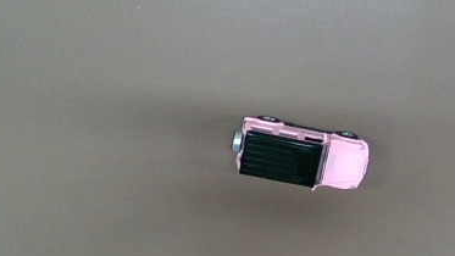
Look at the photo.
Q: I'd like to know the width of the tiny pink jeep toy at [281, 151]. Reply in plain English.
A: The width across the tiny pink jeep toy at [281, 151] works out to 2.2 inches.
